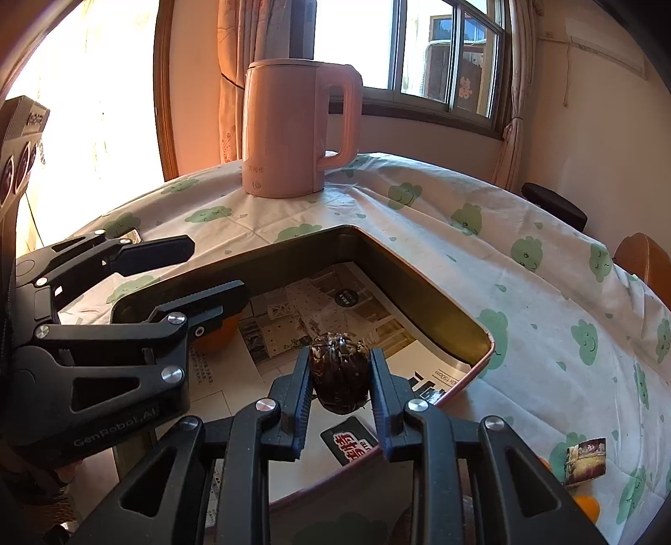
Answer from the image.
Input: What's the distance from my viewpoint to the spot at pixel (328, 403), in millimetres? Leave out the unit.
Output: 104
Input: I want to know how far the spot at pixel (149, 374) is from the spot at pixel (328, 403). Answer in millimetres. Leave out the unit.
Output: 73
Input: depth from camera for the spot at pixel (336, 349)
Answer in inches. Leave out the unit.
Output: 4.1
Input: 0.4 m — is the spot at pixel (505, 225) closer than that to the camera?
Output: Yes
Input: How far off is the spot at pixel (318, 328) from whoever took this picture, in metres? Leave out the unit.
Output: 0.182
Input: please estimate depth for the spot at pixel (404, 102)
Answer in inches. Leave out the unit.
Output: 44.4
